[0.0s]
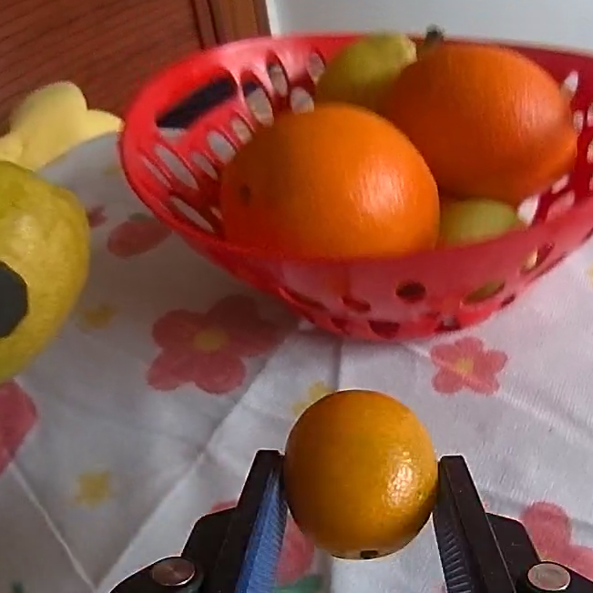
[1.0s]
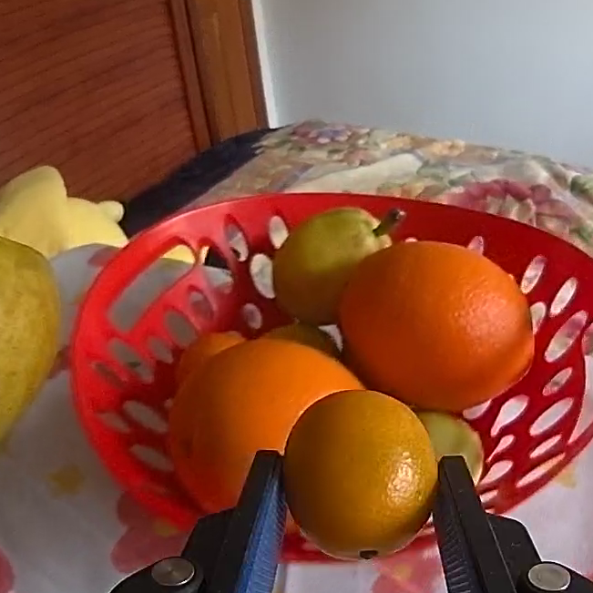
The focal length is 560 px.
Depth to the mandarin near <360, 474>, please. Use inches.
4.1
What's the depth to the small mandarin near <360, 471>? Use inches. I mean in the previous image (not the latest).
4.0
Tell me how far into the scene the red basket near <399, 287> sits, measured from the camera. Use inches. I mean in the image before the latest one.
6.9
